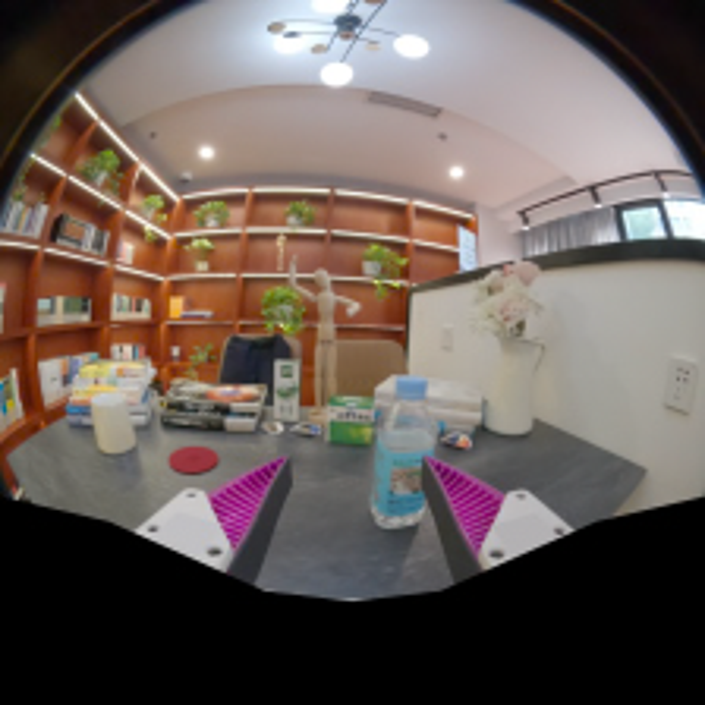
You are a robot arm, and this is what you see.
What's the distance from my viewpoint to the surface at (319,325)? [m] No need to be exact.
About 0.57m.

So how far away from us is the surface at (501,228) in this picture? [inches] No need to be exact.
About 98in.

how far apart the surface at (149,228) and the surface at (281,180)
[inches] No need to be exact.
About 52in.

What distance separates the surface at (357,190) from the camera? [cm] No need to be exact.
About 230cm.

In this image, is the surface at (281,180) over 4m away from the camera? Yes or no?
No.

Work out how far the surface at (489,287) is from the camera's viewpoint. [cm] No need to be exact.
About 57cm.

